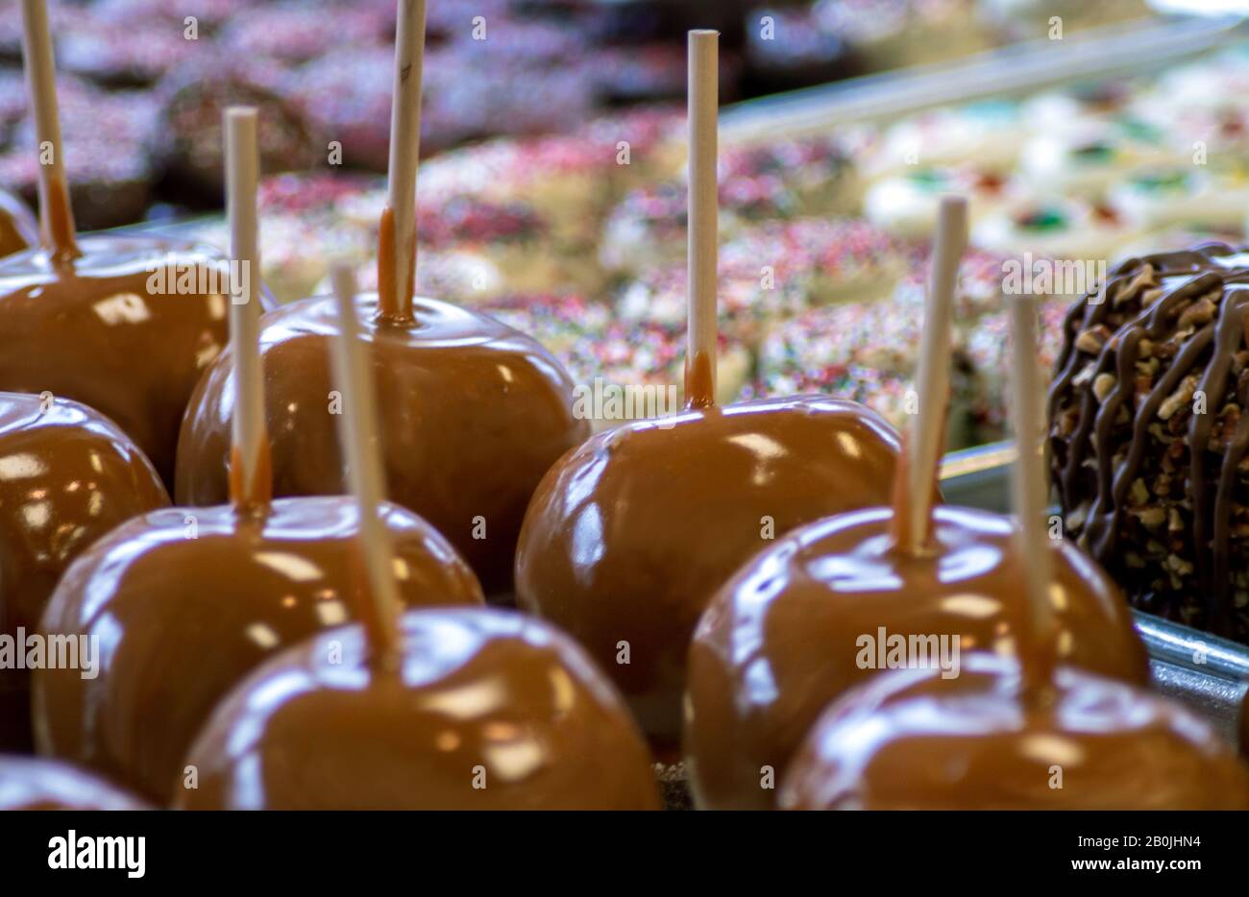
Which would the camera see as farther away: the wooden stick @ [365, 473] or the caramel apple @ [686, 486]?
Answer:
The caramel apple.
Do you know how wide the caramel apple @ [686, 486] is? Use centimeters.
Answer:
7.1cm, roughly.
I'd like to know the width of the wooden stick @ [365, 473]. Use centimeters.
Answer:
Around 0.5cm across.
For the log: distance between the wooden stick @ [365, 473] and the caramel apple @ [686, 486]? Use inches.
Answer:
Looks like 4.8in.
